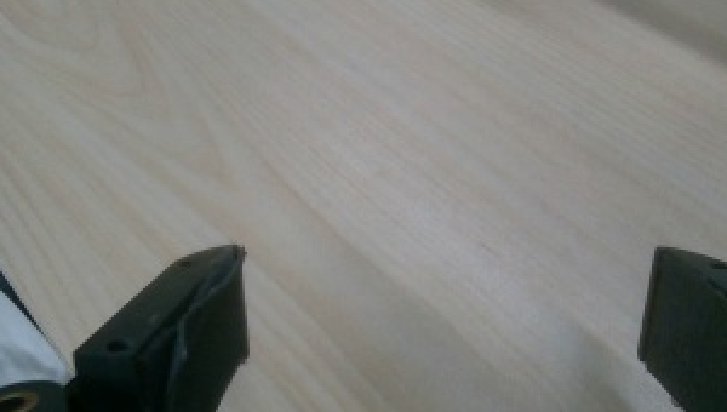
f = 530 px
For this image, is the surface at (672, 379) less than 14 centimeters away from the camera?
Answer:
Yes
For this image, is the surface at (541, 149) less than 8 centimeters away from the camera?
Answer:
No
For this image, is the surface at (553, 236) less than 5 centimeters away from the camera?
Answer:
No
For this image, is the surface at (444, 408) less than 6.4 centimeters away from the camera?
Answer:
No
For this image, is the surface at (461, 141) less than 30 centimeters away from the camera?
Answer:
Yes
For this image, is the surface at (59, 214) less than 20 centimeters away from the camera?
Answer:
Yes
